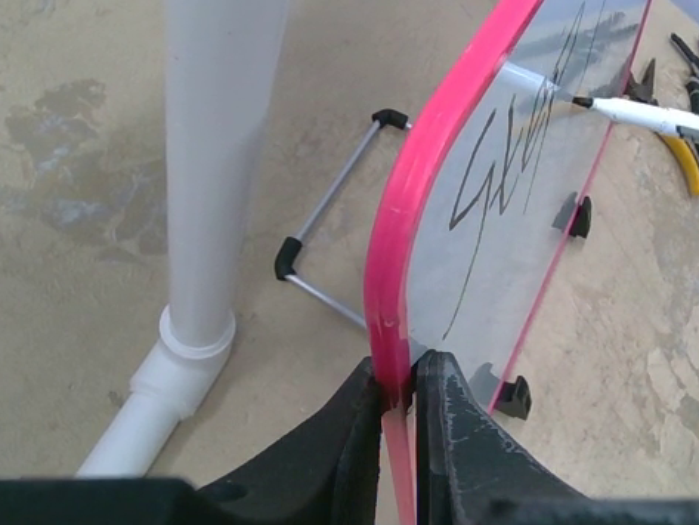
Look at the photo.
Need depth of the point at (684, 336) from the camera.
442 mm.
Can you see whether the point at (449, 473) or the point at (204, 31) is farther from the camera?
The point at (204, 31).
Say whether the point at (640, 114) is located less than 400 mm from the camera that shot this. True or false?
True.
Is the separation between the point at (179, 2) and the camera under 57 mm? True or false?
False.
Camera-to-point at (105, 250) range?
365 mm.
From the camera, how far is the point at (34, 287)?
347 mm.
